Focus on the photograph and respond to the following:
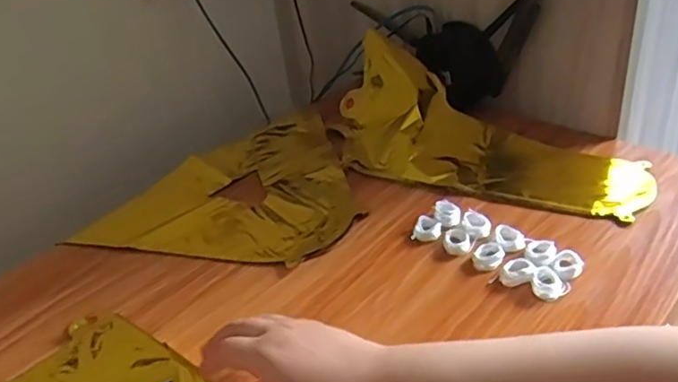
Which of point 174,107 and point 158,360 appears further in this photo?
point 174,107

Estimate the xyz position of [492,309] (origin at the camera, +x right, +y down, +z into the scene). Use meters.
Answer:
(0.132, 0.102, 0.513)

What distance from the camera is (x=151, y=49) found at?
3.144 feet

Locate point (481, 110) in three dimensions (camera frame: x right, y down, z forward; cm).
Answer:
(19.3, -10.9, 81.4)

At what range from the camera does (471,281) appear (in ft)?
1.81

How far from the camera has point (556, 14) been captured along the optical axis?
2.301 feet

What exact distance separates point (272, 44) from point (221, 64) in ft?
0.51

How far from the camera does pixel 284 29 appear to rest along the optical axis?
1.05 m

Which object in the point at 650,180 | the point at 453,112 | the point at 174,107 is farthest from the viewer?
the point at 174,107

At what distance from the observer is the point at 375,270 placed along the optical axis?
1.882 feet

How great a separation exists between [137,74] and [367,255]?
24.56 inches

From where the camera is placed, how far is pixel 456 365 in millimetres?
378

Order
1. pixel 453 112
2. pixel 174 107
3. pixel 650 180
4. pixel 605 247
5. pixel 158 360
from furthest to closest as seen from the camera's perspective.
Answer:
1. pixel 174 107
2. pixel 453 112
3. pixel 650 180
4. pixel 605 247
5. pixel 158 360

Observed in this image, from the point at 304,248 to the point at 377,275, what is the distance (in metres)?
0.09

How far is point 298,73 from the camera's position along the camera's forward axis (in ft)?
3.54

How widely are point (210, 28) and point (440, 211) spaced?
0.48m

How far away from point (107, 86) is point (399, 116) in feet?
1.91

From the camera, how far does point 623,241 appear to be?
56.5 cm

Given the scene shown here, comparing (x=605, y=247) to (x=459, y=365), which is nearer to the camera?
(x=459, y=365)

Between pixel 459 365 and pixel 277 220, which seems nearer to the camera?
pixel 459 365

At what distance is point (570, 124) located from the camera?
75.9 cm

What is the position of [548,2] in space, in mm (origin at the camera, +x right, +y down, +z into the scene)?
(244, -219, 699)

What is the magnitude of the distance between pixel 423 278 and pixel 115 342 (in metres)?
0.28
